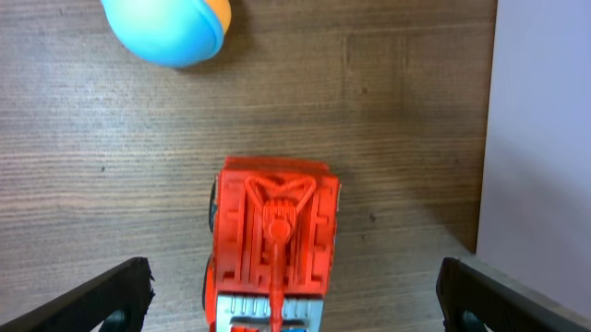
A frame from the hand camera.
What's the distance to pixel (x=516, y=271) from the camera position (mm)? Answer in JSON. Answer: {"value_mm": 162}
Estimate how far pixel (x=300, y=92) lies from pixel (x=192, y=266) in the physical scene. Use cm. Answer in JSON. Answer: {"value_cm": 12.0}
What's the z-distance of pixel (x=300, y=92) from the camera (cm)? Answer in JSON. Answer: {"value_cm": 17.2}
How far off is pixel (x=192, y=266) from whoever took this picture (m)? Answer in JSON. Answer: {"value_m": 0.176}
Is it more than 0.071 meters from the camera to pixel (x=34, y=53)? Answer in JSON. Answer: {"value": true}
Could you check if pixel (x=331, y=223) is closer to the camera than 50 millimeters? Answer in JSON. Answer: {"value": false}
